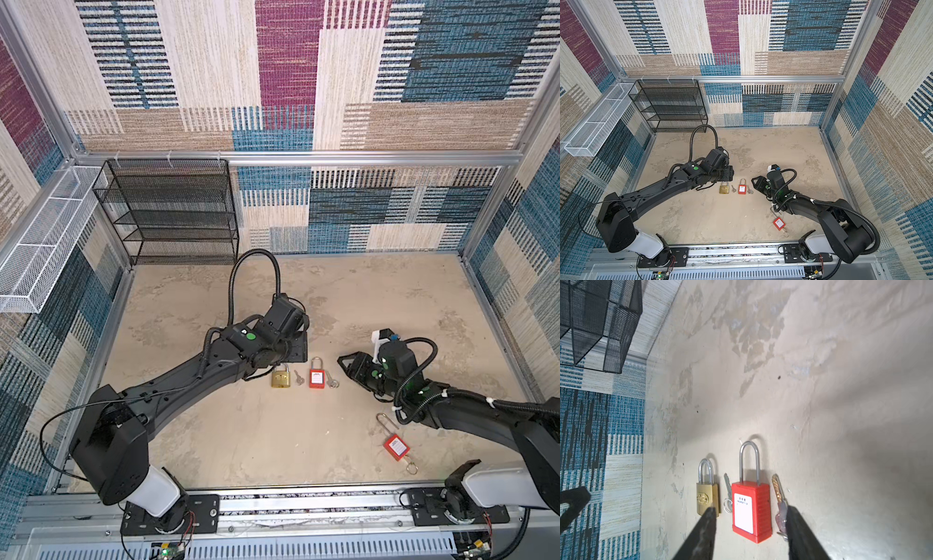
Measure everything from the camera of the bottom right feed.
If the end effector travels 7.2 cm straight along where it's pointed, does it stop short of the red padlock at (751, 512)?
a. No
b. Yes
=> a
